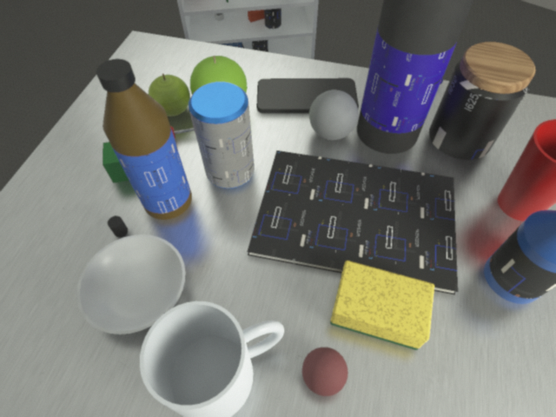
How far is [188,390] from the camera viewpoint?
37.8 centimetres

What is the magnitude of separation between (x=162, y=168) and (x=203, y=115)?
71 mm

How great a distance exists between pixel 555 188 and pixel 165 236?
0.436 meters

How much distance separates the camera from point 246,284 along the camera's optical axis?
442 mm

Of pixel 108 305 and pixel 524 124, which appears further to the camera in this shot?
pixel 524 124

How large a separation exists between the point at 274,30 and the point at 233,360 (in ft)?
5.381

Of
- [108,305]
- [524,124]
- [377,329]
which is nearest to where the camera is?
[377,329]

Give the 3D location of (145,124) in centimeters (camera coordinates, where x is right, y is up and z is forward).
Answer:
(-12.5, 7.9, 37.5)

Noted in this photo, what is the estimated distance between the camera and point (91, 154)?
1.815 feet

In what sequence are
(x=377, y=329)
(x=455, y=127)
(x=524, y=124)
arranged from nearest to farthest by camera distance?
1. (x=377, y=329)
2. (x=455, y=127)
3. (x=524, y=124)

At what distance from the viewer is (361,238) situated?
1.519 ft

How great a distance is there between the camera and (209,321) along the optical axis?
36.6 cm

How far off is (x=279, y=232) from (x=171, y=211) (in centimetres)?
13.3

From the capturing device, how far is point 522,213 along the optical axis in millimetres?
472

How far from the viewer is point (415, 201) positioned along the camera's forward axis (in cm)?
49.1

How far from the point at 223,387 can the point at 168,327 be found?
0.295ft

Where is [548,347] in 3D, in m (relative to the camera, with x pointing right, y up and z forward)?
(0.274, -0.140, 0.401)

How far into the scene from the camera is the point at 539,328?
412 mm

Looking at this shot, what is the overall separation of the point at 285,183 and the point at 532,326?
0.313 meters

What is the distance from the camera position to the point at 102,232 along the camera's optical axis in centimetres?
48.2

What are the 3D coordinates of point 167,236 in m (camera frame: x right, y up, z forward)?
(-0.133, -0.034, 0.478)

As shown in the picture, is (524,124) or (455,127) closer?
(455,127)
